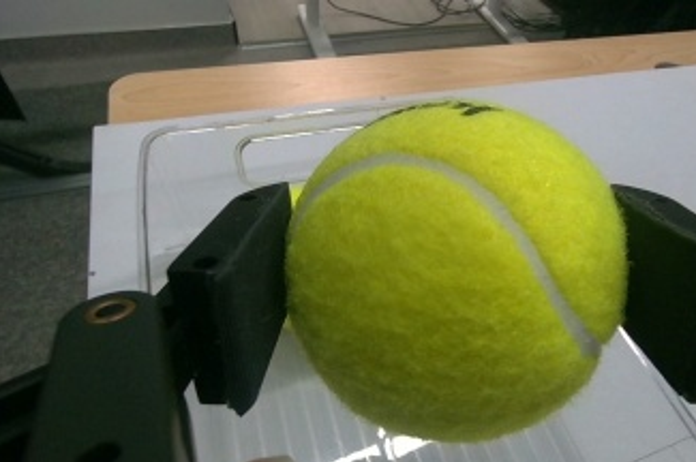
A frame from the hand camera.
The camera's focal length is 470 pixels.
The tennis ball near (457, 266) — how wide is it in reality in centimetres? 6.8
